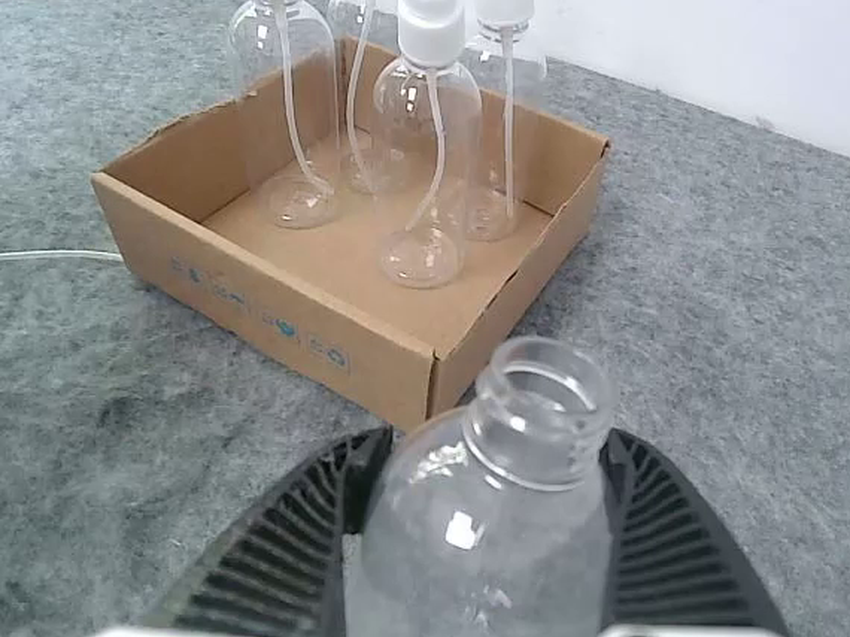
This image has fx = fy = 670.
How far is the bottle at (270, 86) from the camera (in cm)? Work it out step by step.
Real span ≈ 4.1 cm
Opposite edges: (235, 90), (335, 81)
Span in pixels = √((335 - 235)² + (90 - 81)²) = 100 px
Depth = focal length × real span / span in pixels = 670 × 4.1 / 100 = 27.5 cm
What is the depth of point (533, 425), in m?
0.111
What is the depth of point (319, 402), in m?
0.260
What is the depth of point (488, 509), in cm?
11.1
